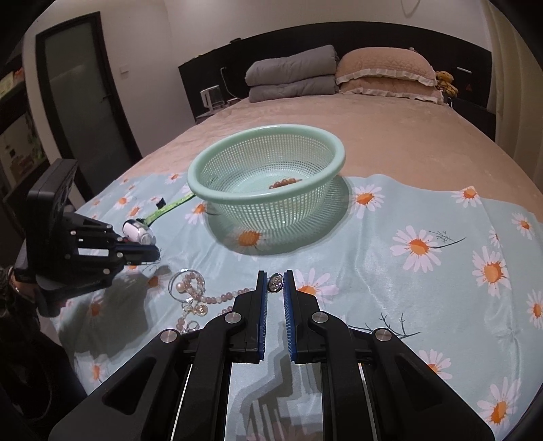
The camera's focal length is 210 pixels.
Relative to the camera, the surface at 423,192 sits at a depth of 24.2 cm.
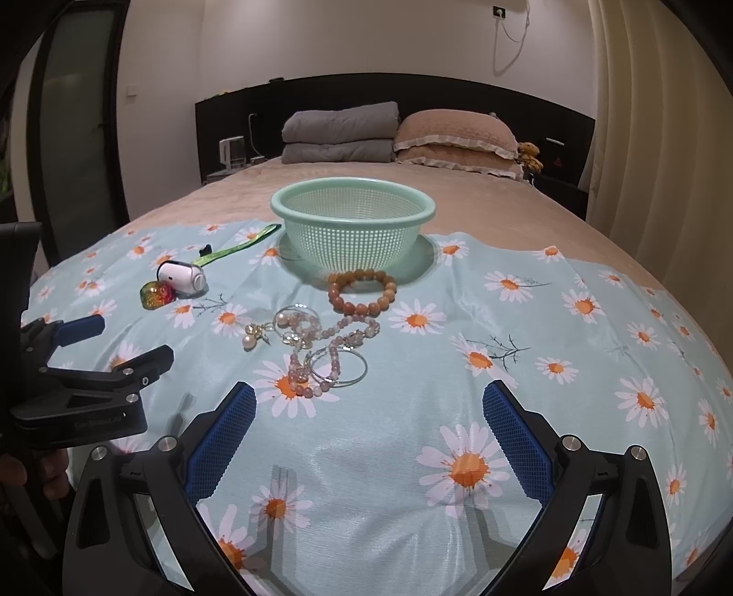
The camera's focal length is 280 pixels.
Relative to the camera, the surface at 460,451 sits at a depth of 15.0 cm.
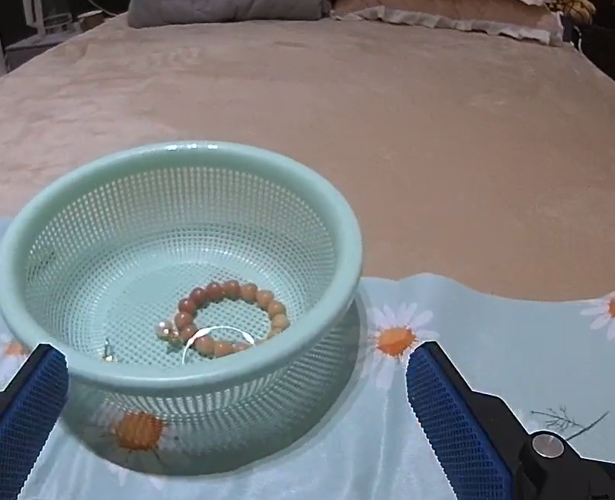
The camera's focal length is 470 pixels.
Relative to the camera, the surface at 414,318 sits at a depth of 28.7 cm.
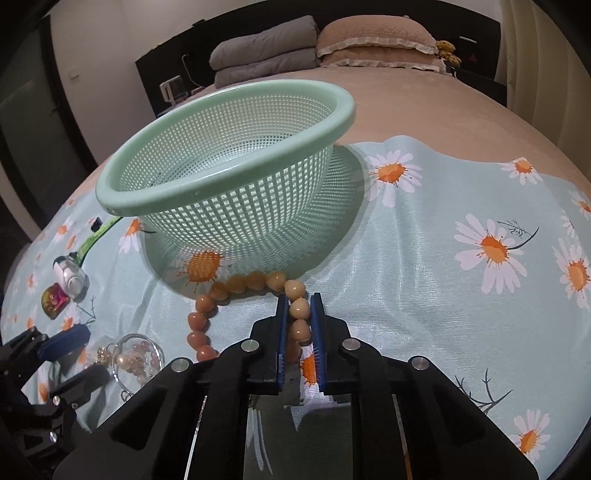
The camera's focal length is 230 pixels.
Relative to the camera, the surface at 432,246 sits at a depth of 12.2 cm.
